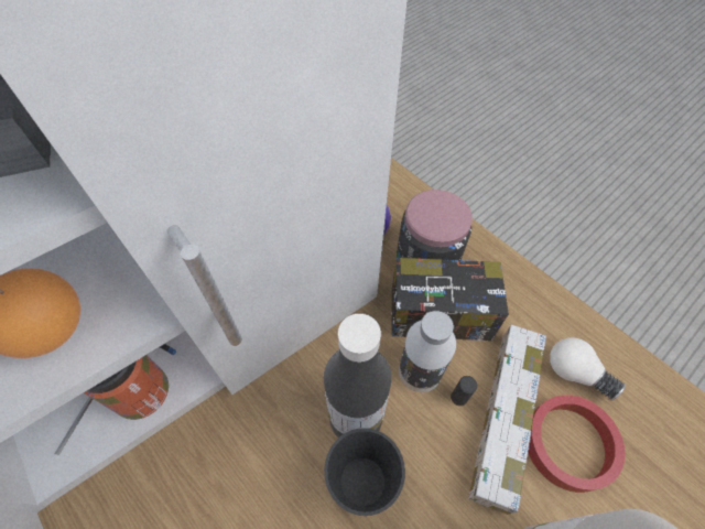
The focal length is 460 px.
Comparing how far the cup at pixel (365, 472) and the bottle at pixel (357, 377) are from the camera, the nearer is the bottle.
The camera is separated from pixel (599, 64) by 1947 mm.
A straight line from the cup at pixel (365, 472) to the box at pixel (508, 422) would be 159 mm long.
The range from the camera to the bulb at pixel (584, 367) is 509 mm.
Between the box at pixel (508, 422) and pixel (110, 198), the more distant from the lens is the box at pixel (508, 422).
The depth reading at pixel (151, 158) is 247 mm.
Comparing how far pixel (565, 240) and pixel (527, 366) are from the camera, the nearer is pixel (527, 366).
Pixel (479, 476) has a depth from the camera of 456 mm.
